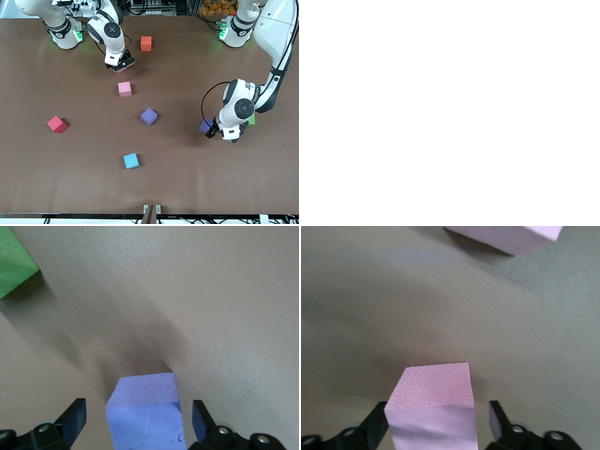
How far off are the gripper fingertips from the pink block at 432,408? [centimeters] Format: JSON
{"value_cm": 5.2}

